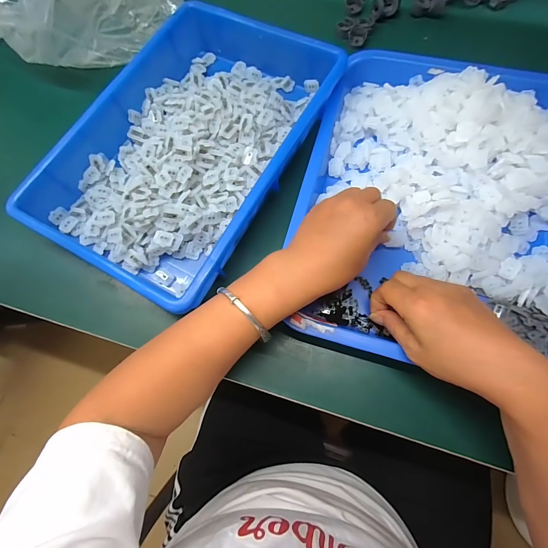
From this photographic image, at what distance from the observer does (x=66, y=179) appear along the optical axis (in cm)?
37.6

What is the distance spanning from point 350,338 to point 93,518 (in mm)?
235

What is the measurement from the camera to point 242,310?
10.27 inches

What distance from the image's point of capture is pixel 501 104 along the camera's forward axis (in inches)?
13.93

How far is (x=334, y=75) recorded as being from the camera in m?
0.380

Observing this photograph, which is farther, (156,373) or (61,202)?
(61,202)

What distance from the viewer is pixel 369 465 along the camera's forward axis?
64.8 cm

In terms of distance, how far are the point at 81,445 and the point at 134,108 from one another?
1.342 ft

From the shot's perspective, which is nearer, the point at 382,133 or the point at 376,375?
the point at 376,375

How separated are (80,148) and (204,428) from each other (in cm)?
46.8

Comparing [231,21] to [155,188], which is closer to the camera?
[155,188]

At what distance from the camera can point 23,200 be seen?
1.116 ft

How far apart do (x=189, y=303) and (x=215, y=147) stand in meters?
0.200

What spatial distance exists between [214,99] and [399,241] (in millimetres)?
292

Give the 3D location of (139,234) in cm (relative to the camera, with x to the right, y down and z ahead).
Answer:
(-15.7, -4.6, 35.5)

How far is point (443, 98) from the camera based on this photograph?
375 millimetres

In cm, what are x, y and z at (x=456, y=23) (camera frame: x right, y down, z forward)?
(27.5, -37.9, 47.3)

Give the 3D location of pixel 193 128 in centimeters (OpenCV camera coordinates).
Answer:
(-9.9, -17.7, 37.2)

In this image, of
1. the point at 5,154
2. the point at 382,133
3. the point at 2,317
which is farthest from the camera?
the point at 2,317

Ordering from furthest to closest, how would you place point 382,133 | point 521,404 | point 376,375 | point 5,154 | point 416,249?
point 5,154
point 382,133
point 416,249
point 376,375
point 521,404

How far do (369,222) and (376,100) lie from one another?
0.768 ft

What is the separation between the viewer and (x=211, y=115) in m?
0.380

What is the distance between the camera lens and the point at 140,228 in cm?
35.2
